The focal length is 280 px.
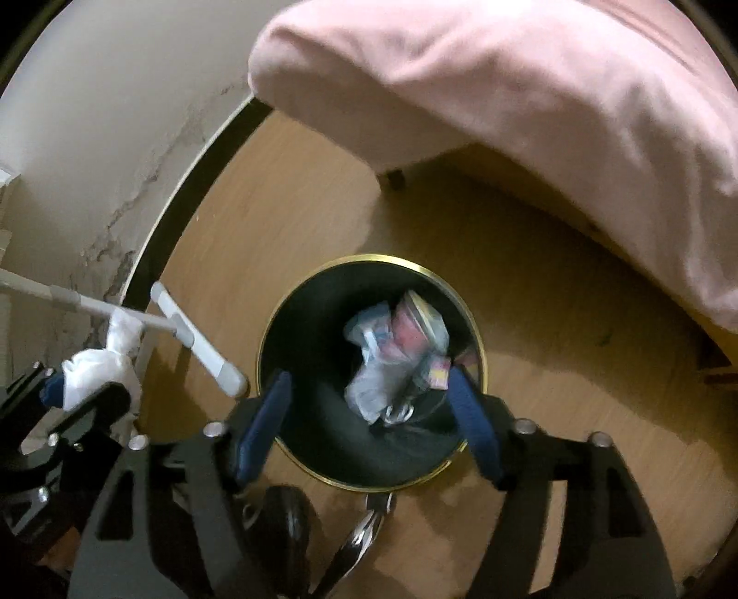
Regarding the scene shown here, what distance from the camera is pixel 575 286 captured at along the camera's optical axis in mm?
447

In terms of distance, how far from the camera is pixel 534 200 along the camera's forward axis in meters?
0.34

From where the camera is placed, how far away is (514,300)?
479 millimetres

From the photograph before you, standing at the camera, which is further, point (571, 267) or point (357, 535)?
point (571, 267)

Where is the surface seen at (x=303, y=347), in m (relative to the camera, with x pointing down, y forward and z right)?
(0.061, 0.376, -0.091)

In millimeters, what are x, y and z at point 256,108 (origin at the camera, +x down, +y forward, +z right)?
(-684, 760, -400)

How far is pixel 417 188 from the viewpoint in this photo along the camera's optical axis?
0.58 m

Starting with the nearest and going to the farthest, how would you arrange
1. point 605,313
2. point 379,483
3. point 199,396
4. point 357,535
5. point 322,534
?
point 379,483 < point 357,535 < point 605,313 < point 322,534 < point 199,396

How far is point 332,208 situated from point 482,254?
0.34 metres

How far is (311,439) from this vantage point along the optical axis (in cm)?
32.3

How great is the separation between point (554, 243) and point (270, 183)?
0.72 metres

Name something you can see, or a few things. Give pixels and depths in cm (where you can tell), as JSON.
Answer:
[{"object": "trash bin", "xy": [369, 368]}, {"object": "mop", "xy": [193, 340], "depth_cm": 61.9}]

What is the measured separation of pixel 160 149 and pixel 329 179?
0.55 m

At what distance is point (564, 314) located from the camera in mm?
445

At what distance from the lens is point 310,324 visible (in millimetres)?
370

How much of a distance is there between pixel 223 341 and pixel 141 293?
448mm

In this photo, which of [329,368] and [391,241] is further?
[391,241]

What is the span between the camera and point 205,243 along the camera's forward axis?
2.382ft
